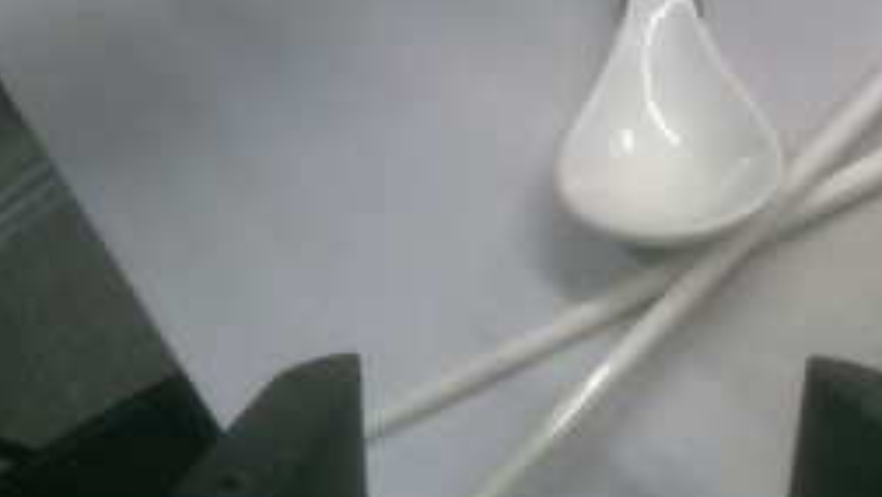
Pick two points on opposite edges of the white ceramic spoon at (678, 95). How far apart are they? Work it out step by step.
True size ≈ 3.8 cm
Endpoints: (603, 71), (769, 124)
Size in pixels = √((769 - 603)² + (124 - 71)²) = 174 px
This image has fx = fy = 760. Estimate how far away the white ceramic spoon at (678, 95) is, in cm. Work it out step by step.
Depth = focal length × true size / size in pixels = 760 × 3.8 / 174 = 16.6 cm
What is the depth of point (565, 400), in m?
0.14
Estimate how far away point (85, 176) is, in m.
0.19
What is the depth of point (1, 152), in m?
1.17
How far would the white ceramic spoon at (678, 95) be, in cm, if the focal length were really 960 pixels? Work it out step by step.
Depth = focal length × true size / size in pixels = 960 × 3.8 / 174 = 21.0 cm
